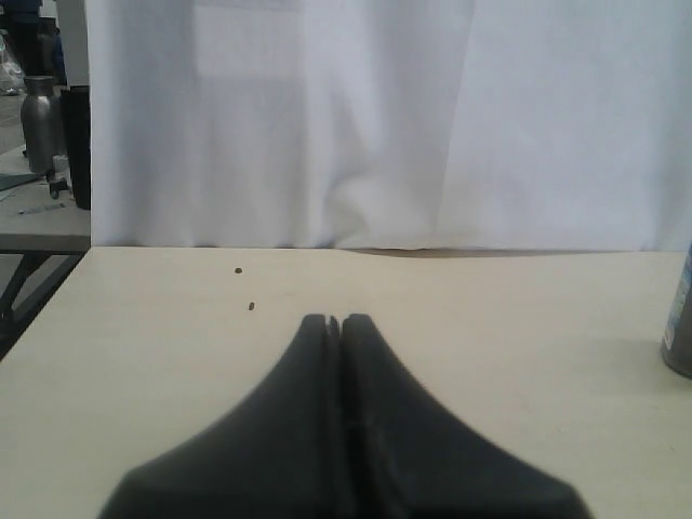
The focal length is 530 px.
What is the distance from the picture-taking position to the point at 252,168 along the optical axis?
58.2 centimetres

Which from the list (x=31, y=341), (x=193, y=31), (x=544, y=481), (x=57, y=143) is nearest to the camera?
(x=544, y=481)

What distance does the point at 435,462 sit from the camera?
0.062m

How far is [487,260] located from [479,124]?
0.164 m

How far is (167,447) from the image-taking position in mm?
340

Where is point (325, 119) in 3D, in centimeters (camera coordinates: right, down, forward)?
(-1.9, -12.4, 56.9)

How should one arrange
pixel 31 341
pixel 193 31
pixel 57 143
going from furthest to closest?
1. pixel 57 143
2. pixel 193 31
3. pixel 31 341

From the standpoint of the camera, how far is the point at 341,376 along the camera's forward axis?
0.104 meters

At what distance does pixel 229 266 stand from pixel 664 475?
1.379ft

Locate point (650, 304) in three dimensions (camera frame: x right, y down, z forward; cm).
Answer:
(33.1, 7.5, 58.1)

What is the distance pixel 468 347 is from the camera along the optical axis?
18.57 inches

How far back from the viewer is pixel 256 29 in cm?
52.6

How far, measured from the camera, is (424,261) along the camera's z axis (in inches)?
24.84

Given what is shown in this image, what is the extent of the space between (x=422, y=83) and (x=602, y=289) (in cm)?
30.7

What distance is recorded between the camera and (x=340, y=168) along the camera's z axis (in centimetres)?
59.6

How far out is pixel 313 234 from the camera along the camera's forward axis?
24.48 inches

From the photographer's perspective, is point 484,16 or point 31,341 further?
point 484,16

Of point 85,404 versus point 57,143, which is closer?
point 85,404

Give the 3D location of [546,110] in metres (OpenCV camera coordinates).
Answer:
(0.230, -0.141, 0.607)

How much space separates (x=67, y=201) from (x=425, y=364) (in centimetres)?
54.6

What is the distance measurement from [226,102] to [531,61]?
0.330 meters

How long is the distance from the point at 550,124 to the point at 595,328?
0.236 metres

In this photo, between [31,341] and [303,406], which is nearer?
[303,406]
